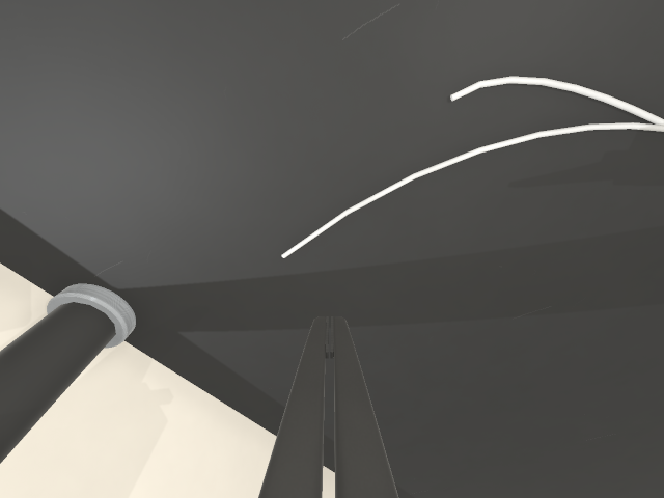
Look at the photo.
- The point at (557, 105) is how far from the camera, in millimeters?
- 232 mm
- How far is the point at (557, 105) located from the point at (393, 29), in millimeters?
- 153 mm
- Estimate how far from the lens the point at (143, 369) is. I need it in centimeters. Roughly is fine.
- 41 cm
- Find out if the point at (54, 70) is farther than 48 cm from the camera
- No
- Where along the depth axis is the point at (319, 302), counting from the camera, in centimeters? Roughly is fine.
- 34 cm
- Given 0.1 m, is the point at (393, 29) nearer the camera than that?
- No
